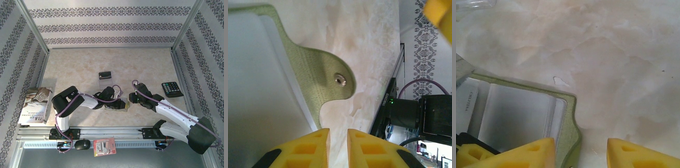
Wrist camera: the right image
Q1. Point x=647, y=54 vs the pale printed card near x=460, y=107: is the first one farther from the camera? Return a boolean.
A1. false

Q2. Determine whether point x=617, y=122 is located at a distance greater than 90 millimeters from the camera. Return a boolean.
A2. true

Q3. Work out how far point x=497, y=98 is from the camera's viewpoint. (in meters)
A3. approximately 0.19 meters

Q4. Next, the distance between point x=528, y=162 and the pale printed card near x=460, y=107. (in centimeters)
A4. approximately 15 centimeters

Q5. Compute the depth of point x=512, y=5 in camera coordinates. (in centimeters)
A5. approximately 21 centimeters

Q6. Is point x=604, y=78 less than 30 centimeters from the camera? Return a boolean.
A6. true

